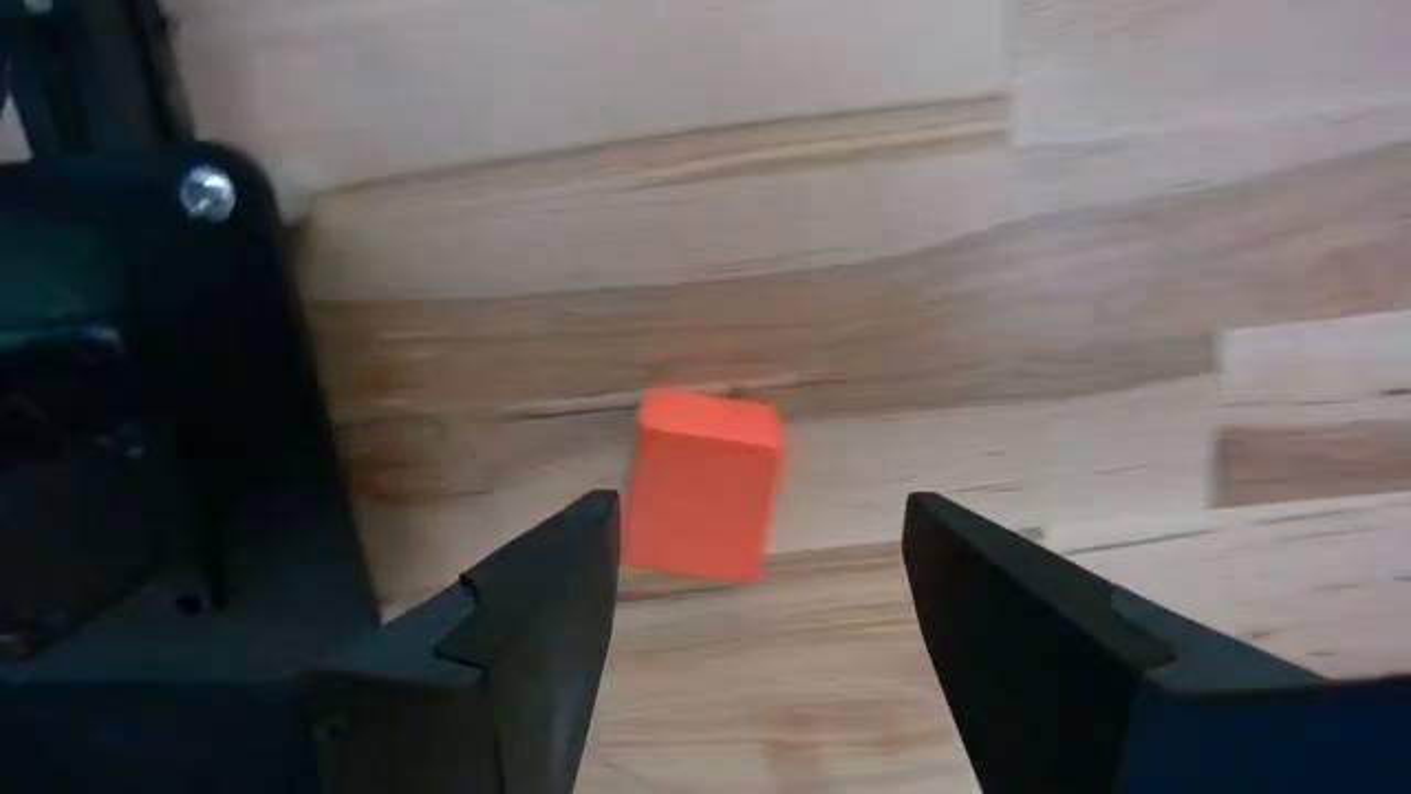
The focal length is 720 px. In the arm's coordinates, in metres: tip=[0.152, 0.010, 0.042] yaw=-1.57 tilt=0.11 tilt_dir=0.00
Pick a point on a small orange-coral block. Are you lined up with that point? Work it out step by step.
Small orange-coral block: at (704, 484)
Going straight down, the gripper lands at: (762, 464)
Offset right in the picture ~ -0.012 m
Offset up in the picture ~ -0.004 m
Picture right, in the arm's axes = (cos(yaw), sin(yaw)) = (cos(-1.57), sin(-1.57)) = (0.001, -1.000)
Picture up, in the arm's axes = (-sin(yaw), cos(yaw)) = (1.000, 0.001)
Move = offset right * picture right + offset up * picture up = -0.012 * (0.001, -1.000) + (-0.004) * (1.000, 0.001) = (-0.004, 0.012) m
Goal = tip + move = (0.152, 0.010) + (-0.004, 0.012) = (0.148, 0.022) m
Length of the move = sqrt((-0.004)**2 + 0.012**2) = 0.013 m
Lined up (within 0.02 m)? 0.013 < 0.02, so yes
